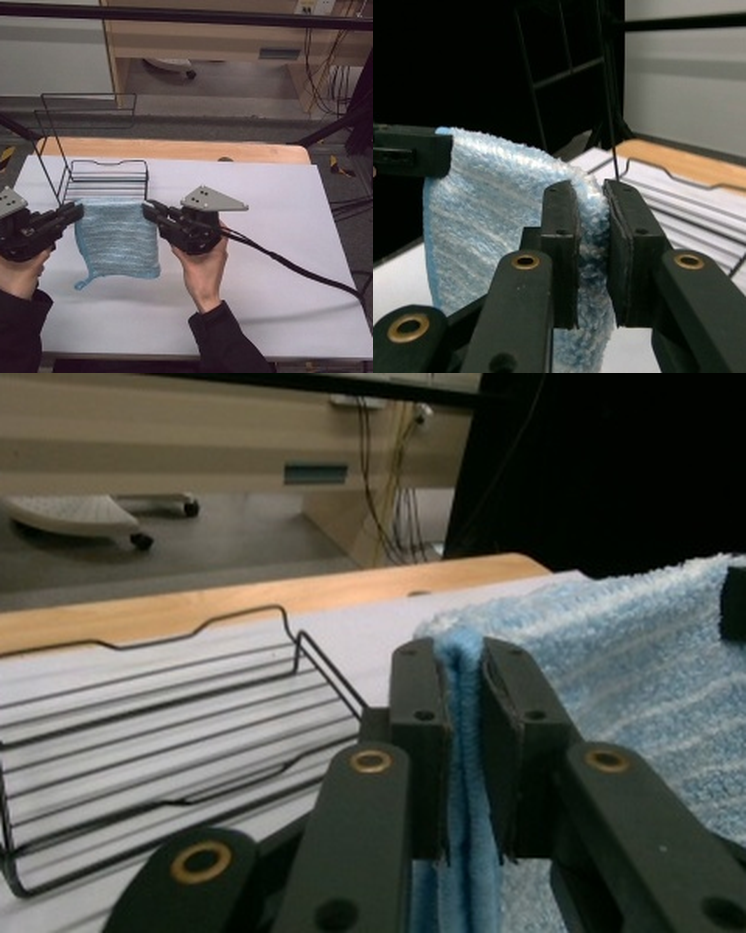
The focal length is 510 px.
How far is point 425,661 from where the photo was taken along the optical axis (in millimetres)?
98

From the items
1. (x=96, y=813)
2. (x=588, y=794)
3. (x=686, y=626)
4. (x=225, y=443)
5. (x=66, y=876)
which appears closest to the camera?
(x=588, y=794)

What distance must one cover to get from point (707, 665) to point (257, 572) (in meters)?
1.700

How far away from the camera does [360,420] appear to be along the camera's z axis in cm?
153.3

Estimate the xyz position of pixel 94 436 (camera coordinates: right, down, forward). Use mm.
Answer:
(-656, -510, 1229)

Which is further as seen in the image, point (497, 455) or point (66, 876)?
point (497, 455)

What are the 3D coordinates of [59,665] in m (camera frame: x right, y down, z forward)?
(-0.230, 0.009, 0.386)

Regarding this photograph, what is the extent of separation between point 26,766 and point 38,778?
0.48 inches

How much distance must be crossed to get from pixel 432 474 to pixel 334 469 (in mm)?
371

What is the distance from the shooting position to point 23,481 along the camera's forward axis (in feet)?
3.969

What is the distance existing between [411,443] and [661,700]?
164.4cm

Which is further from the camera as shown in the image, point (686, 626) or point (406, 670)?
point (686, 626)

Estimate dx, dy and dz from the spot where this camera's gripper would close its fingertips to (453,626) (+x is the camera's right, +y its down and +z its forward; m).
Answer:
(0.002, -0.014, 0.004)

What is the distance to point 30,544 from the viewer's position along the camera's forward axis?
5.411 feet

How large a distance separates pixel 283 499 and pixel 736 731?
233.4 cm

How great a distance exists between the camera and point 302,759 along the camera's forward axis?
0.351 metres

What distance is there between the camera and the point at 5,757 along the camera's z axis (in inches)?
12.44

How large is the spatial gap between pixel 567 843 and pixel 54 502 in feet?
6.408

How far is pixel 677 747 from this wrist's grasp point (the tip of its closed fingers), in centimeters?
9.5

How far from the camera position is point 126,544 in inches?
69.11

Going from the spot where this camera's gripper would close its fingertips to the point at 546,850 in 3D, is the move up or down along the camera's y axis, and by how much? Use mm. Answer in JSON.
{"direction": "down", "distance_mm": 24}

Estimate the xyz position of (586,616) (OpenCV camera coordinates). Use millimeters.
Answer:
(55, -9, 128)

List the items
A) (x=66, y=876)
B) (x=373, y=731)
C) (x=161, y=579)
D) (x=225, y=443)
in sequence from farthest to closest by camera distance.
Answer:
(x=161, y=579), (x=225, y=443), (x=66, y=876), (x=373, y=731)

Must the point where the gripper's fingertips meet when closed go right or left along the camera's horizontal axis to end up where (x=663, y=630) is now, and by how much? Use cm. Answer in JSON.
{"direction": "right", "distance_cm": 7.1}

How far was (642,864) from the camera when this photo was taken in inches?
1.94

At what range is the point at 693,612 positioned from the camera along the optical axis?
0.493 feet

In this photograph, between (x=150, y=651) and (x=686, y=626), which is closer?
(x=686, y=626)
